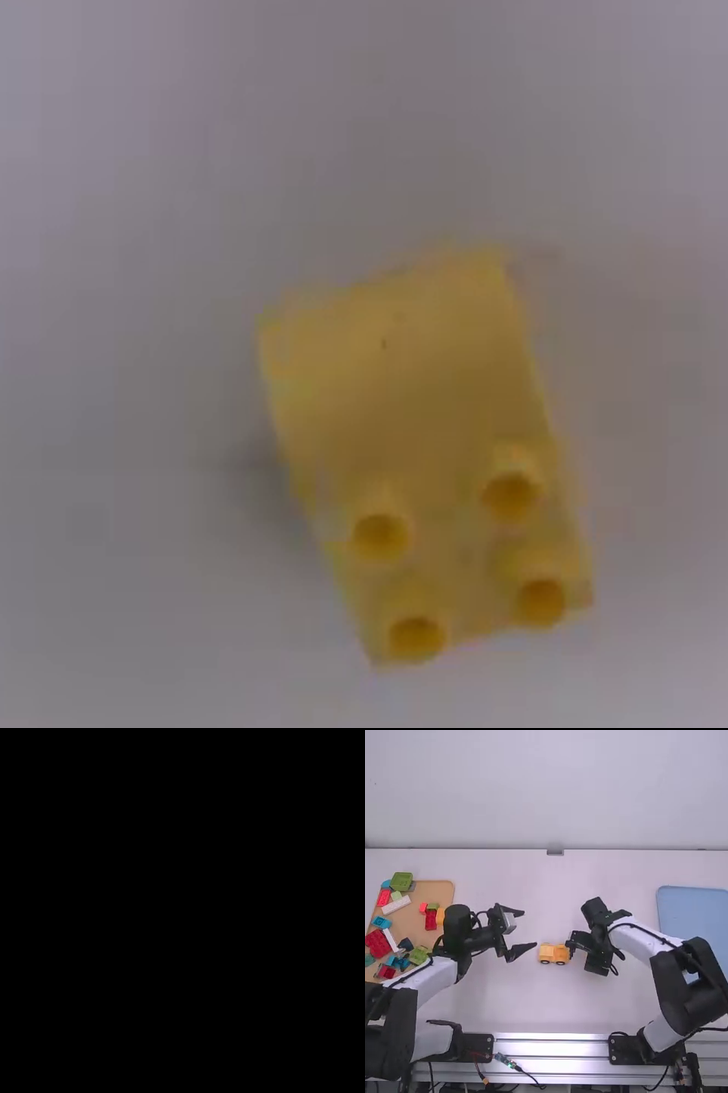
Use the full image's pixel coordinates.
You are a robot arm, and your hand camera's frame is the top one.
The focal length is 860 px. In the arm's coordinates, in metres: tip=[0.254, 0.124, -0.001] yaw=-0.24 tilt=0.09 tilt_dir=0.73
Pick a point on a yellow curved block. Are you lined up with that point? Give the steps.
Yellow curved block: pixel (407, 376)
Going straight down, the gripper lands at: (354, 589)
Offset right in the picture ≈ 0.006 m
Offset up in the picture ≈ 0.026 m
Picture right, in the arm's axes = (cos(yaw), sin(yaw)) = (cos(-0.24), sin(-0.24)) = (0.971, -0.238)
Picture up, in the arm's axes = (-sin(yaw), cos(yaw)) = (0.238, 0.971)
Move = offset right * picture right + offset up * picture up = 0.006 * (0.971, -0.238) + 0.026 * (0.238, 0.971) = (0.012, 0.024) m
Target = tip + move = (0.254, 0.124) + (0.012, 0.024) = (0.266, 0.148) m
Length of the move = sqrt(0.012^2 + 0.024^2) = 0.027 m
Lined up (within 0.02 m)? 0.027 >= 0.02, so no
